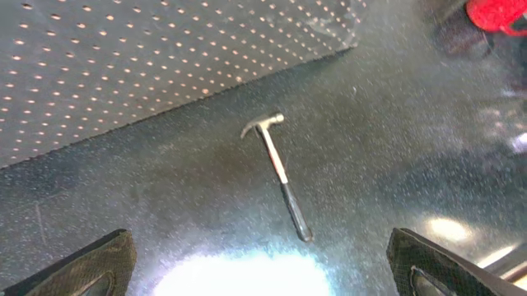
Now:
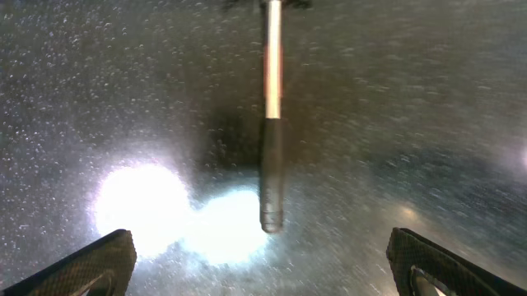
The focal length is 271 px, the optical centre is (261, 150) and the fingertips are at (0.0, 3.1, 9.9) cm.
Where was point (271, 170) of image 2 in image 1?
[294, 207]
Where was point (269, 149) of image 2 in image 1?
[289, 198]
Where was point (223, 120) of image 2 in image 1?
[261, 193]
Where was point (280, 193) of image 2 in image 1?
[304, 217]
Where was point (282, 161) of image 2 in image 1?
[298, 201]
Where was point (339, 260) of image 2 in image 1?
[353, 246]
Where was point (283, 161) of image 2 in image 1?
[299, 201]
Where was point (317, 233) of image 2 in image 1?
[332, 234]
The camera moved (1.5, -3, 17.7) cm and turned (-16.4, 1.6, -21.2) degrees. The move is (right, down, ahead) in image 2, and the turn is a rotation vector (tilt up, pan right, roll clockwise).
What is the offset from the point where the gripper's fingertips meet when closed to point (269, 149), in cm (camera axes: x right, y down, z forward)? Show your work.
Same point in image 1: (289, 198)
Lens distortion: small, but the parallax is too slight for a reliable depth
Estimated depth ≈ 18.8 cm
Right of the camera = (x - centre x) × depth / focal length = (269 - 261) × 18.8 / 271 = 0.6 cm
Down from the camera = (y - centre y) × depth / focal length = (149 - 150) × 18.8 / 271 = -0.1 cm
From the fingertips = (right, down, depth) - fingertips = (0.6, -0.1, 18.8) - (0.0, 3.1, 9.9) = (0.6, -3.2, 8.9) cm
Between the fingers? no
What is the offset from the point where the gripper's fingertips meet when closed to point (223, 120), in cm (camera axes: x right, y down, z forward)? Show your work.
Same point in image 1: (261, 193)
Lens distortion: small
With the camera's turn undone = (261, 193) rotated by (16.4, -1.6, 21.2) degrees = (252, 112)
Shift in x = 252 - 223 = 29 px
Pixels from centre = 252 - 261 = -9 px
Depth = (focal length × move right - pixels from centre × move ahead) / shift = (271 × 1.5 - (-9) × 17.7) / 29 = (406.5 - (-159.3)) / 29 = 565.8 / 29 = 19.5 cm
Right of the camera = (x - centre x) × depth / focal length = (223 - 261) × 19.5 / 271 = -2.7 cm
Down from the camera = (y - centre y) × depth / focal length = (120 - 150) × 19.5 / 271 = -2.2 cm
From the fingertips = (right, down, depth) - fingertips = (-2.7, -2.2, 19.5) - (0.0, 3.1, 9.9) = (-2.7, -5.3, 9.6) cm
Between the fingers? no
